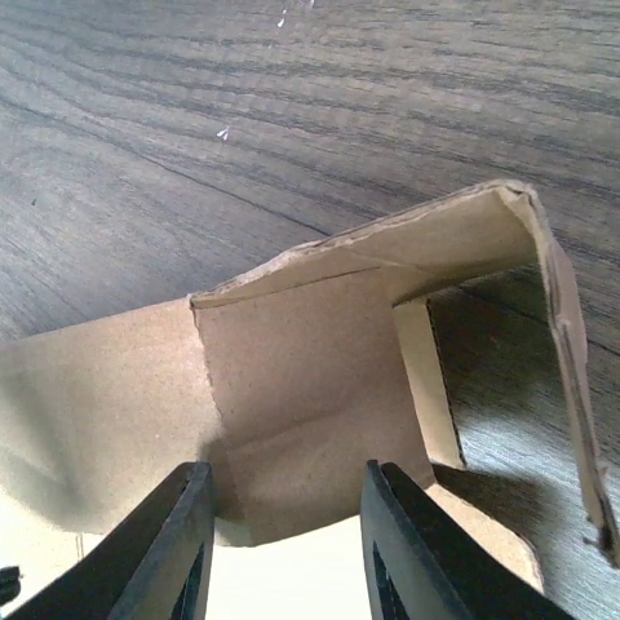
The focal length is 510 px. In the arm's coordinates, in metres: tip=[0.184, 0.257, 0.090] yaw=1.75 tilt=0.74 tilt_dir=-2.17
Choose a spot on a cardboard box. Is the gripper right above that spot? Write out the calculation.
Cardboard box: pixel (288, 375)
Spot straight below the gripper: (287, 491)
Gap right in the image ≈ 0.001 m
Gap up in the image ≈ 0.022 m
Image right, in the arm's axes = (cos(yaw), sin(yaw)) = (cos(1.75), sin(1.75)) = (-0.178, 0.984)
Image up, in the arm's axes = (-sin(yaw), cos(yaw)) = (-0.984, -0.178)
Move = gap right · image right + gap up · image up = 0.001 · (-0.178, 0.984) + 0.022 · (-0.984, -0.178) = (-0.022, -0.003) m
Target = tip + move = (0.184, 0.257) + (-0.022, -0.003) = (0.162, 0.254) m
Distance to move = √((-0.022)² + (-0.003)²) = 0.022 m
Lined up (within 0.02 m)? 0.022 ≥ 0.02, so no
